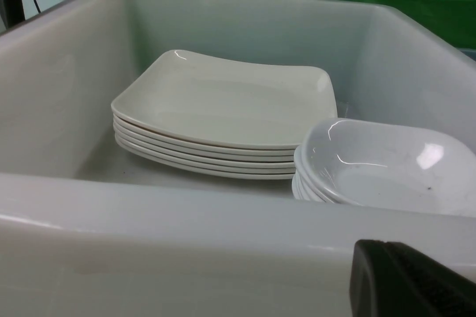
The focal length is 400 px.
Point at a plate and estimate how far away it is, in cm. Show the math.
Location: (210, 100)
Edges: (126, 89), (336, 115)
Size in the image = √((336 - 126)² + (115 - 89)²) = 212 px
True size ≈ 24.3 cm
Depth = focal length × true size / size in the image = 400 × 24.3 / 212 = 45.8 cm
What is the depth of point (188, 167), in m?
0.397
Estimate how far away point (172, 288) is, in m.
0.152
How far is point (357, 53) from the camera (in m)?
0.581
